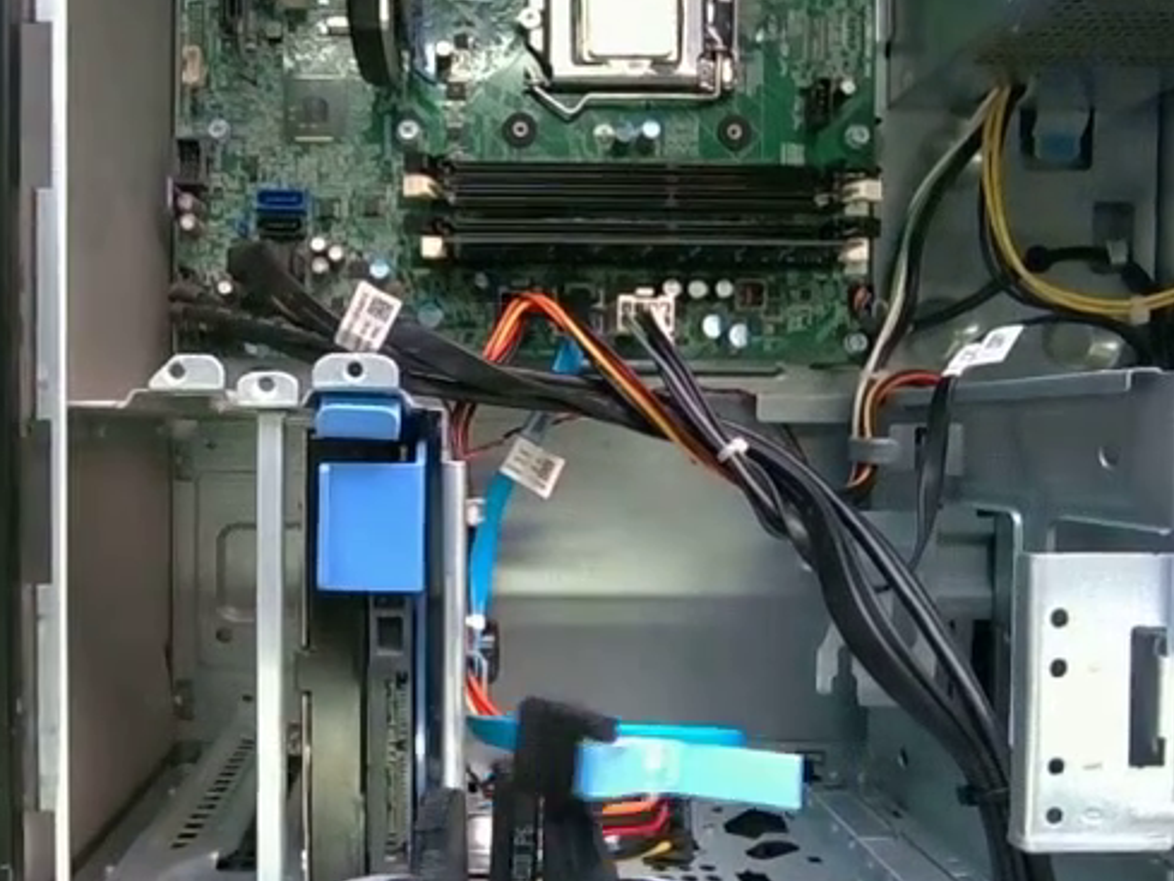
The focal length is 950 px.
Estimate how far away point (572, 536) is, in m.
0.350
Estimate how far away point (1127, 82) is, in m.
0.315
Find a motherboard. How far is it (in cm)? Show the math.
Pixel: (466, 87)
Opposite edges: (178, 120), (877, 120)
Apparent size = 877 − 178 = 699 px
Real size ≈ 24.4 cm
Distance from the camera = focal length × real size / apparent size = 950 × 24.4 / 699 = 33.2 cm
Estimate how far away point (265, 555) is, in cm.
19.6
